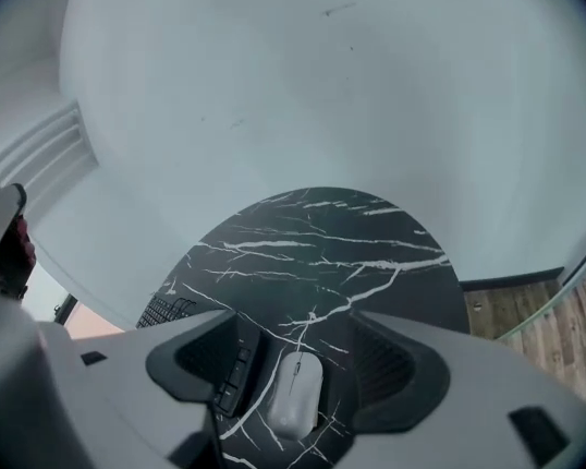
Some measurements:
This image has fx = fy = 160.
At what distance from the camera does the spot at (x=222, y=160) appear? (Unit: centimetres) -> ~56.5 centimetres
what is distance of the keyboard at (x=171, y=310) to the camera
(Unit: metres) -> ~0.337 metres
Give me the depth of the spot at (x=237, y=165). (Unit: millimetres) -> ~560 millimetres
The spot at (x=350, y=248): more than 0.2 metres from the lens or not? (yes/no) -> yes
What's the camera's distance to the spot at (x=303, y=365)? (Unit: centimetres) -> ~17.4 centimetres
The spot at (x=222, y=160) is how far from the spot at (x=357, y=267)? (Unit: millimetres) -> ~586 millimetres
